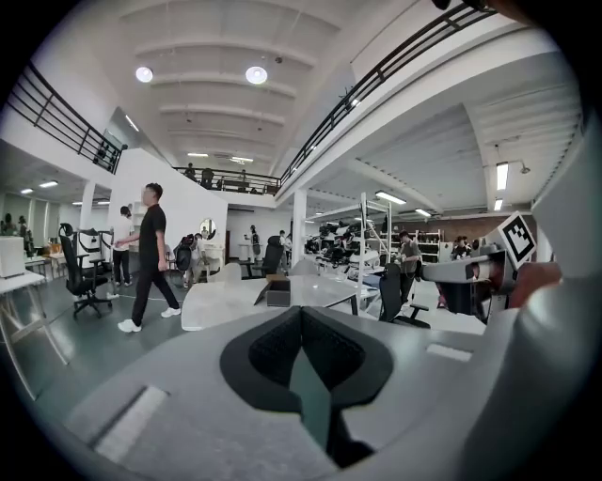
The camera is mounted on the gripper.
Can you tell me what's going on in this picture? A wide fisheye view from behind a gripper shows a bright, high-ceilinged workspace with tables, office chairs and several people, one of them walking by on the left.
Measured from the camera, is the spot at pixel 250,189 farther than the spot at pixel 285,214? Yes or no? no
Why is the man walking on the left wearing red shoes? His shoes are actually white, not red.
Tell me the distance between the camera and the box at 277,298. The depth is 2.4 ft.
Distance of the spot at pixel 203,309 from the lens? 2.0 ft, roughly.
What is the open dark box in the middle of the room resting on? It is on a white table.
